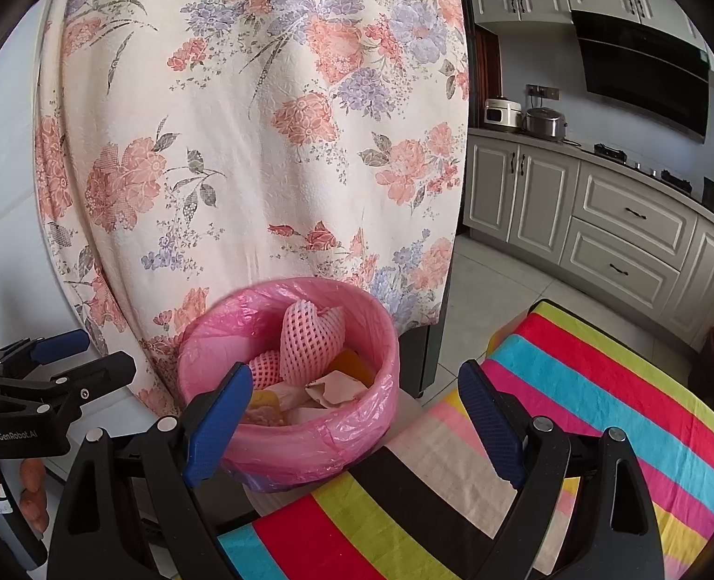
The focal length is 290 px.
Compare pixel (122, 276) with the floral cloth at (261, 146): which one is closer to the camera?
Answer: Pixel (122, 276)
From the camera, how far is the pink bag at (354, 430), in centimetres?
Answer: About 20.7 cm
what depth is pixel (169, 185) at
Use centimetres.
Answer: About 24.6 cm
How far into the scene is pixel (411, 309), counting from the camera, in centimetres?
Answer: About 61.6 cm
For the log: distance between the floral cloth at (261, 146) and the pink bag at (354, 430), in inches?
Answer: About 12.5 in
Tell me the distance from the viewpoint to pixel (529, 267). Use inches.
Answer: About 62.8 in
